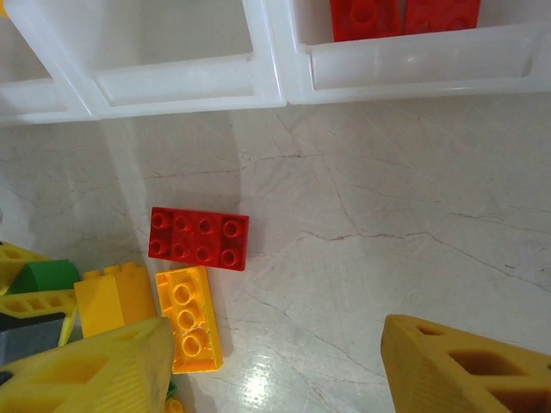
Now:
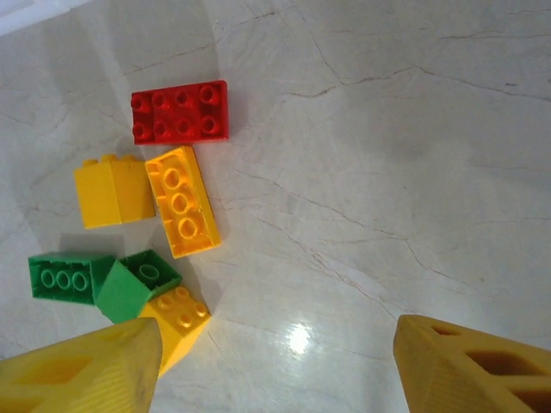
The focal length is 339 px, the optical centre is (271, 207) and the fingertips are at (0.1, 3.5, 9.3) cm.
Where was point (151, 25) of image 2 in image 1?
[177, 139]
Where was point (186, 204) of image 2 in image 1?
[193, 321]
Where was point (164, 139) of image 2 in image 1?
[181, 260]
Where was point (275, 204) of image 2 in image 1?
[281, 332]
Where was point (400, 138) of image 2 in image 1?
[408, 295]
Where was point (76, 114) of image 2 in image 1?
[86, 204]
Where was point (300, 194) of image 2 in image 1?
[308, 328]
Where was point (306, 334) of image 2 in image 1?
out of view
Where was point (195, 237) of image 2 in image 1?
[197, 355]
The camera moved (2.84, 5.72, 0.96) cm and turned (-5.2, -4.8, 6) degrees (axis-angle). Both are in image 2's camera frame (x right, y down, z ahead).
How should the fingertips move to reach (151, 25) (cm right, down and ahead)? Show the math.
In image 1: (177, 139)
Lens distortion: small
With the camera's turn undone = (177, 139) rotated by (5.2, 4.8, -6) degrees = (197, 117)
Parallax in y = 117 − 25 = 92 px
Pixels from centre = 117 − 207 = -90 px
Depth = (focal length × move down − pixels from centre × move ahead) / parallax = (339 × 5.72 − (-90) × 0.96) / 92 = (1939.08 − (-86.4)) / 92 = 2025.48 / 92 = 22.0 cm
Right of the camera ≈ -7.9 cm
Down from the camera ≈ -11.9 cm
Offset = (right, down, depth) − fingertips = (-7.9, -11.9, 22.0) − (0.1, 3.5, 9.3) = (-8.0, -15.4, 12.7) cm
Is that point where the fingertips would close? no
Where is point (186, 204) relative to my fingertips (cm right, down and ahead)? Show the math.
In image 1: (193, 321)
Lens distortion: small
With the camera's turn undone = (193, 321) rotated by (5.2, 4.8, -6) degrees = (234, 292)
Parallax in y = 292 − 204 = 88 px
Pixels from centre = 292 − 207 = 85 px
Depth = (focal length × move down − pixels from centre × move ahead) / parallax = (339 × 5.72 − 85 × 0.96) / 88 = (1939.08 − 81.6) / 88 = 1857.48 / 88 = 21.1 cm
Right of the camera = (x − centre x) × depth / focal length = (186 − 271) × 21.1 / 339 = -5.3 cm
Down from the camera = (y − centre y) × depth / focal length = (204 − 207) × 21.1 / 339 = -0.2 cm
Offset = (right, down, depth) − fingertips = (-5.3, -0.2, 21.1) − (0.1, 3.5, 9.3) = (-5.4, -3.7, 11.8) cm
Is that point where the fingertips would close? no
